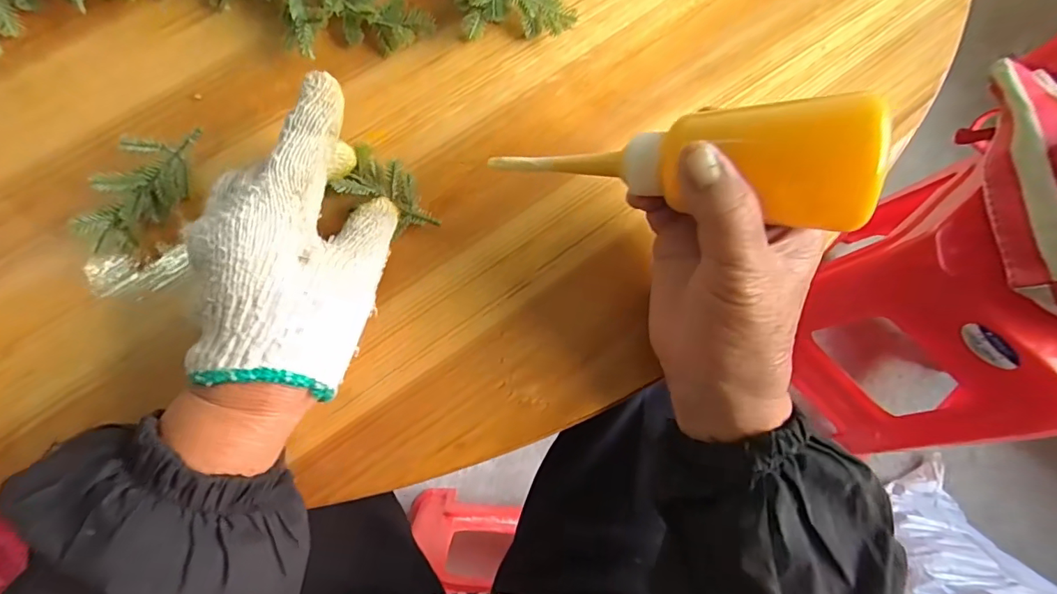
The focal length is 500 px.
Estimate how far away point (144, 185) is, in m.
0.29
